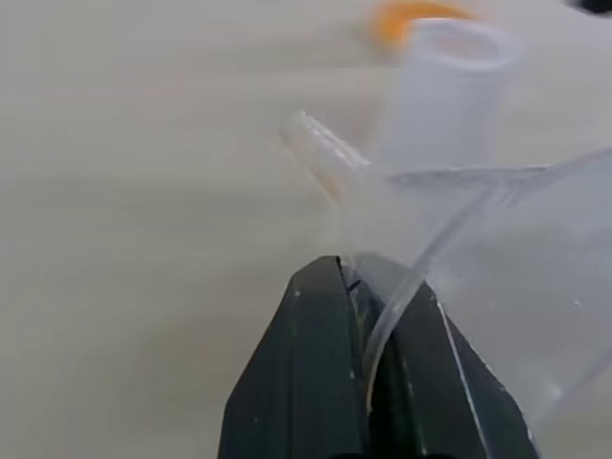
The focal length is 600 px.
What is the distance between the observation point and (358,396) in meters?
0.061

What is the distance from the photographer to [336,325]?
0.229 feet

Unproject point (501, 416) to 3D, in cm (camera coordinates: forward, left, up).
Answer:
(6.3, -2.1, -2.0)

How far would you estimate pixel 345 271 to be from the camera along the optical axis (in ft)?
0.277

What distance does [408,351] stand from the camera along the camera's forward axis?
6.7 centimetres

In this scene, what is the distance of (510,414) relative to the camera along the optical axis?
64 millimetres

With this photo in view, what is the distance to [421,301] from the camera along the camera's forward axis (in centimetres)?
7.5

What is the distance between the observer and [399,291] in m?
0.076

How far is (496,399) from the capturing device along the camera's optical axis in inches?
2.53

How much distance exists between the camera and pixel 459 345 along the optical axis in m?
0.069
